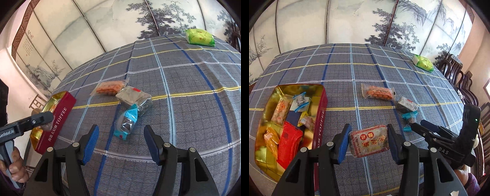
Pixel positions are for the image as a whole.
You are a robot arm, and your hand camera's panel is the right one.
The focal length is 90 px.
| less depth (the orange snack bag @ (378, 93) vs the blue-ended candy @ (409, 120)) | blue-ended candy |
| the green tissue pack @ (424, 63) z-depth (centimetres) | 45.4 |
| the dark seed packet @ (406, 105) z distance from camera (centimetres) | 24.1 |
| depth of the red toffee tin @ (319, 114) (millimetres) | 166 |
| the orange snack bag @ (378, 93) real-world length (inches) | 3.8 |
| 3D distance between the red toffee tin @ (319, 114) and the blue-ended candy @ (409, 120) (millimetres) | 209 |
